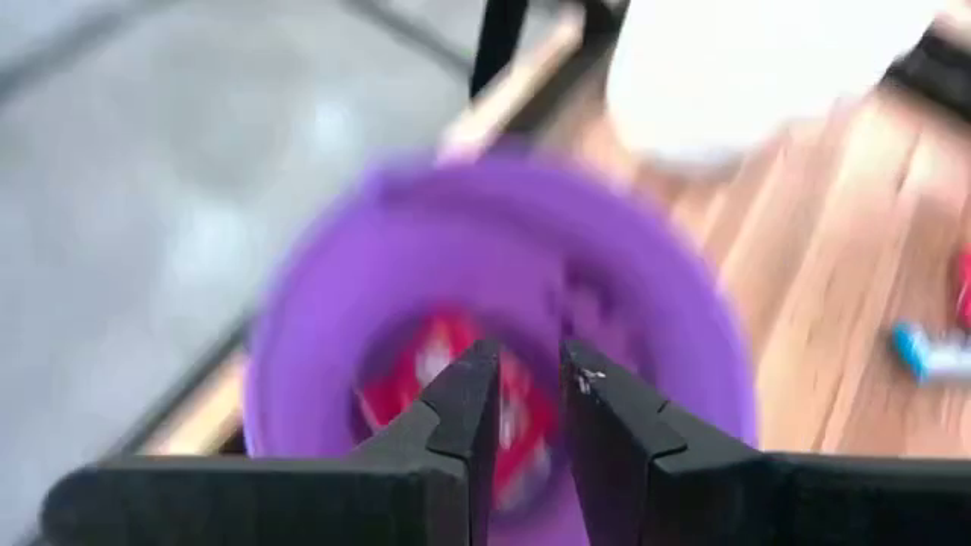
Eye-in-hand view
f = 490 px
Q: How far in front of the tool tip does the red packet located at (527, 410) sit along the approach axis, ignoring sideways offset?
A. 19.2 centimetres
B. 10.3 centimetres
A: B.
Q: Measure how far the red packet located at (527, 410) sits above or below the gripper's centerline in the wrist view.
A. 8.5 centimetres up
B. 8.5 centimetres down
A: B.
